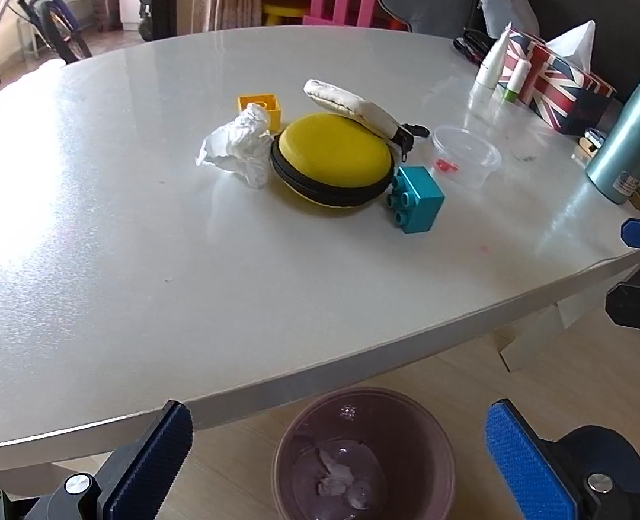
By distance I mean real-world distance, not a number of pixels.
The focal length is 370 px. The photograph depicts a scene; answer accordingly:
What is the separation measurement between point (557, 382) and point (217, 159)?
32.27 inches

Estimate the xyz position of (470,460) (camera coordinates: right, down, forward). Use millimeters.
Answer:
(275, 361, 552)

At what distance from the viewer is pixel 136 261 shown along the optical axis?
0.198 meters

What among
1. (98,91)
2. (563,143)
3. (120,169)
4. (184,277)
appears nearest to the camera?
(184,277)

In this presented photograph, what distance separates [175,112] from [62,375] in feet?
0.823

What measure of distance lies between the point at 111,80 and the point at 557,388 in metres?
0.987

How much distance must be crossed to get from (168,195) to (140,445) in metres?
0.190

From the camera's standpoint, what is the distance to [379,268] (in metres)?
0.213

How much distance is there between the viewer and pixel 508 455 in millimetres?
84

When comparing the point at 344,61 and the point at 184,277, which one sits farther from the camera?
the point at 344,61

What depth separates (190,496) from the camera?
0.471 metres

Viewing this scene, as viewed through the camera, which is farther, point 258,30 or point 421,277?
point 258,30

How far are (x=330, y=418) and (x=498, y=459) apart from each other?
0.420 meters

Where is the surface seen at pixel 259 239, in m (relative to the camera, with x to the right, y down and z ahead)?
(-0.036, -0.013, 0.217)

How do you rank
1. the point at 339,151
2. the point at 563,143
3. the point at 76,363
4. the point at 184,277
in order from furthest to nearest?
1. the point at 563,143
2. the point at 339,151
3. the point at 184,277
4. the point at 76,363

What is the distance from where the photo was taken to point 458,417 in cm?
60.4

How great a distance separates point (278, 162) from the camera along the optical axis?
21.9cm

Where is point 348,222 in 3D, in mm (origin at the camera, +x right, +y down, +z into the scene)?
(18, -25, 234)

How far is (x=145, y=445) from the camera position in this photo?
0.260ft

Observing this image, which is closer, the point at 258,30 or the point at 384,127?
the point at 384,127

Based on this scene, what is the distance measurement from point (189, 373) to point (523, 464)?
14.6cm

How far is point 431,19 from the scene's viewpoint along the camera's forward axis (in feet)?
2.192

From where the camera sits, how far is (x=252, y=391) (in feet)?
0.540
